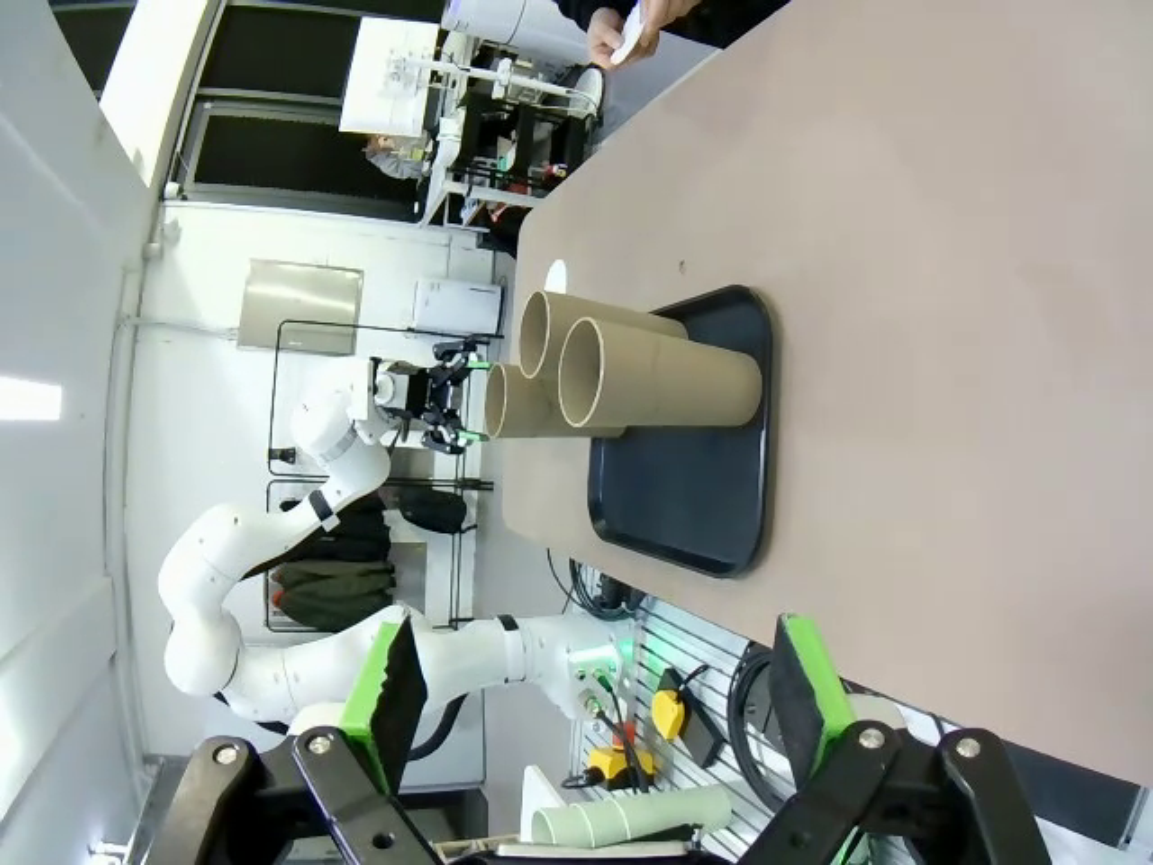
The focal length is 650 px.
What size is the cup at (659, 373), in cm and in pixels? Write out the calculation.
True size ~ 17.1 cm
Edge pixels: (559, 373), (759, 373)
Size in pixels = 759 - 559 = 200 px
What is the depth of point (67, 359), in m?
2.473
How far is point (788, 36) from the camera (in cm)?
50.5
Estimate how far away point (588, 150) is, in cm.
307.9
